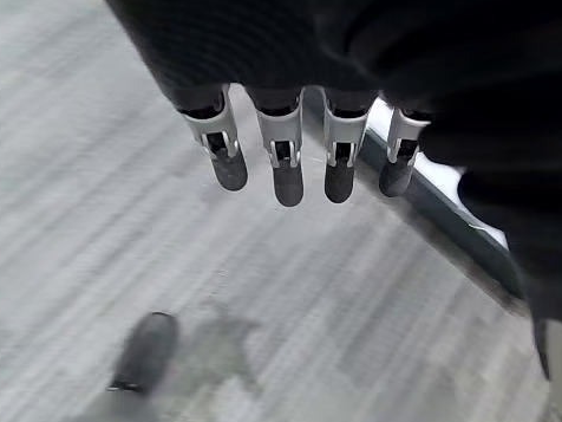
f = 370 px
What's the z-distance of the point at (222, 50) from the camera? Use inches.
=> It's 3.2in away.
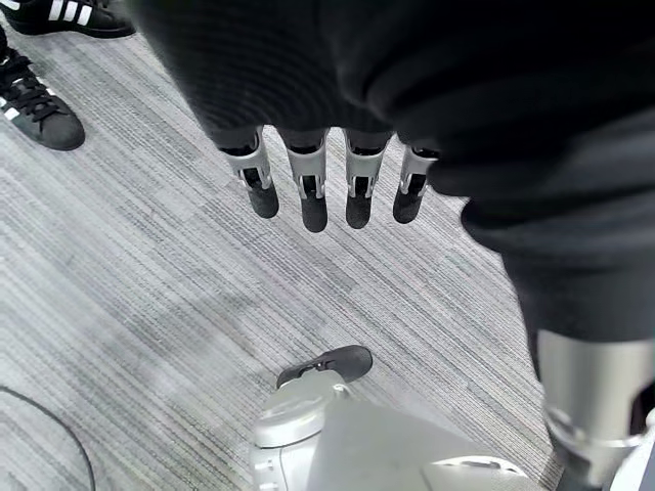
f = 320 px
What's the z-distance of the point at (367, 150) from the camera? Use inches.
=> It's 5.2in away.
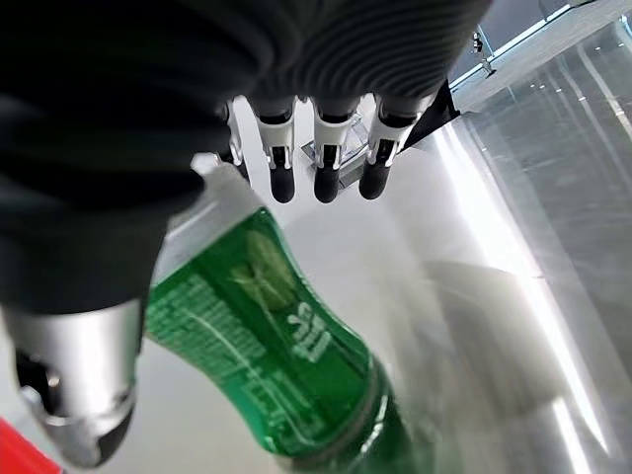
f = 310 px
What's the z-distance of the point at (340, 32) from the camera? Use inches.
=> It's 2.6in away.
